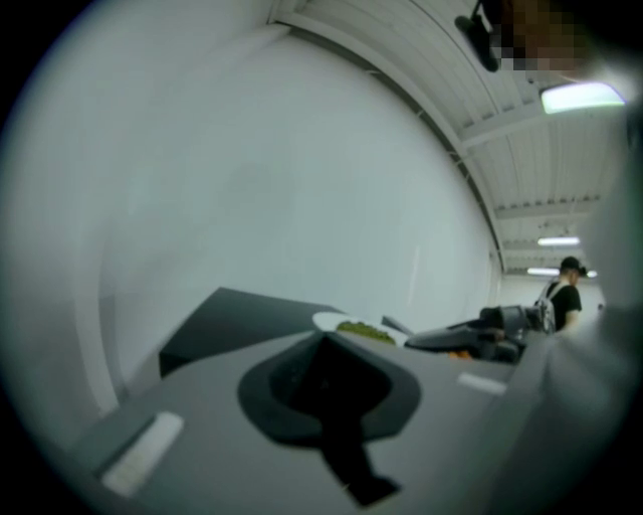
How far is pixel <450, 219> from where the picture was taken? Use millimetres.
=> 1035 millimetres.
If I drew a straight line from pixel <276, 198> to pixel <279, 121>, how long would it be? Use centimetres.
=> Estimated: 33.2 centimetres.
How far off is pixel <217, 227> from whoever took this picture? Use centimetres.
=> Roughly 38.5 centimetres from the viewpoint.
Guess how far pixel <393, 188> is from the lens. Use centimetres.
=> It's roughly 70.0 centimetres from the lens.
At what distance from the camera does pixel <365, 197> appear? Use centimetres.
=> Pixel <365, 197> sits about 61.6 centimetres away.
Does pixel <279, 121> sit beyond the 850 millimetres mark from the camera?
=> nope
